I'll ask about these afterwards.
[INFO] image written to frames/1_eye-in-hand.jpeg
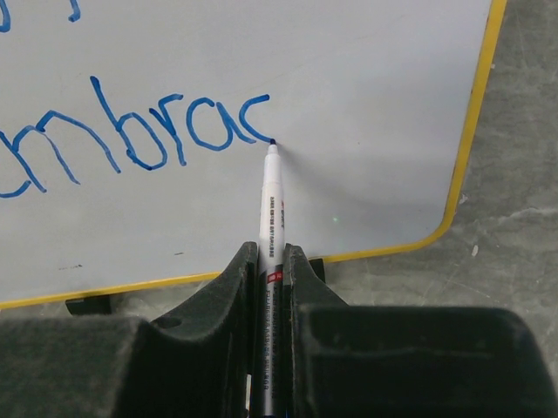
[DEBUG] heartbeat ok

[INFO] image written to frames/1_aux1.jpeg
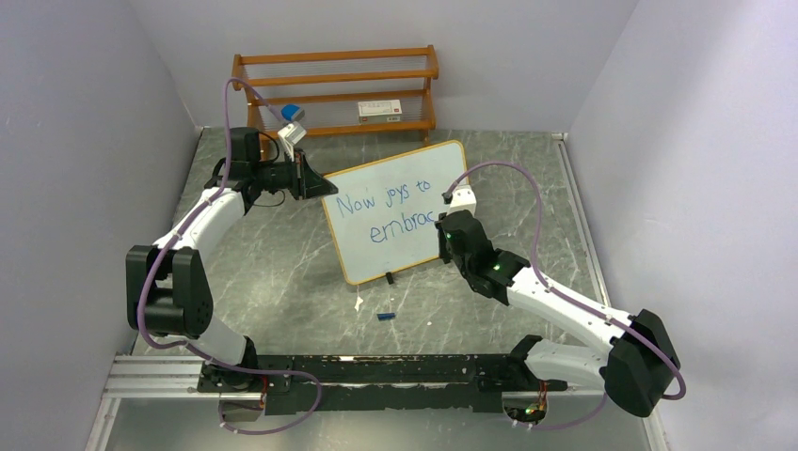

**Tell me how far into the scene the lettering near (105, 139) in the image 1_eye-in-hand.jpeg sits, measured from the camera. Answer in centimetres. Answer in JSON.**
{"result_cm": 18.2}

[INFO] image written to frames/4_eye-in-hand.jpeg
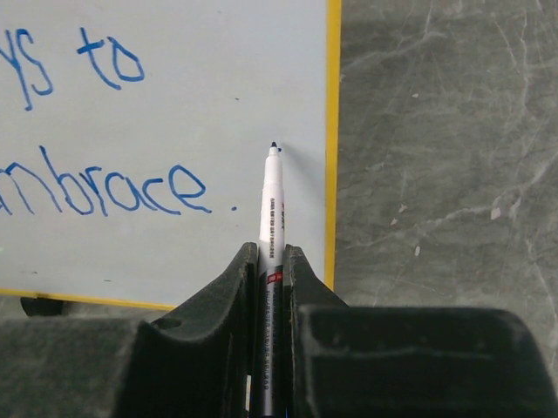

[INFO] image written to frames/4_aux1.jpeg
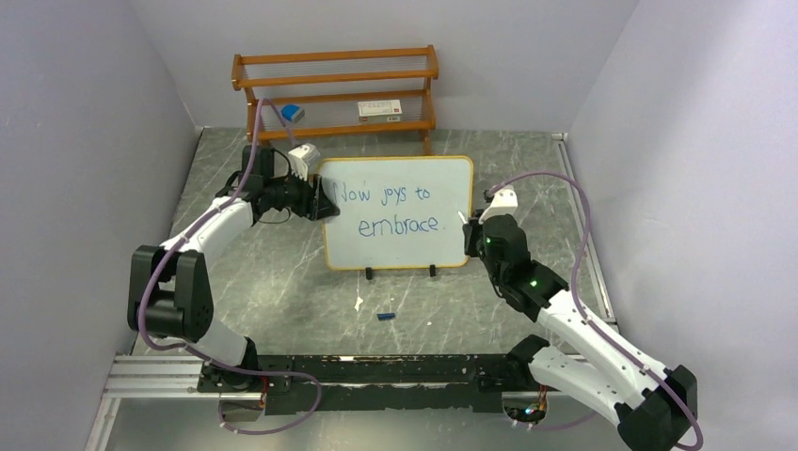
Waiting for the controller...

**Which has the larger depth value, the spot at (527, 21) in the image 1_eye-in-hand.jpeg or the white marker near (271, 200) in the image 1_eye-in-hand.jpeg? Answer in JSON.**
{"result": "spot at (527, 21) in the image 1_eye-in-hand.jpeg"}

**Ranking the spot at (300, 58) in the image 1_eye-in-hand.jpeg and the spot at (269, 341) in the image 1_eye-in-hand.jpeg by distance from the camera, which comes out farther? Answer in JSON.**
{"result": "spot at (300, 58) in the image 1_eye-in-hand.jpeg"}

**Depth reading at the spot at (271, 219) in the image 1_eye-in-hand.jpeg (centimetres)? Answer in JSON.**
{"result_cm": 15.2}

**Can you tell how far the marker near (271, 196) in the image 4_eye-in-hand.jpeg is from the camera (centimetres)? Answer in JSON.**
{"result_cm": 16.2}

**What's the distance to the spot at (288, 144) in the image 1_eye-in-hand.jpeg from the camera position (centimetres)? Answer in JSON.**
{"result_cm": 19.0}

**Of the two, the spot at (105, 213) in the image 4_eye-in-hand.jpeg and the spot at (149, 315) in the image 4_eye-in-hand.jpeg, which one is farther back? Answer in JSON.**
{"result": "spot at (149, 315) in the image 4_eye-in-hand.jpeg"}

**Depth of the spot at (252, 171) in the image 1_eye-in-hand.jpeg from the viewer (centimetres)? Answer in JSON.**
{"result_cm": 19.9}

